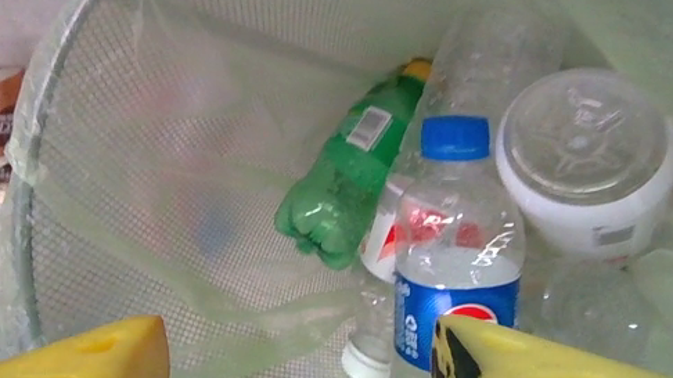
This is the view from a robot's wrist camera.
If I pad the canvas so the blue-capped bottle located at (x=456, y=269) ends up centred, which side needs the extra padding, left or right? Right.
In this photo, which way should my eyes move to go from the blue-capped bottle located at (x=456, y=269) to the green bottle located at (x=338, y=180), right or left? Left.
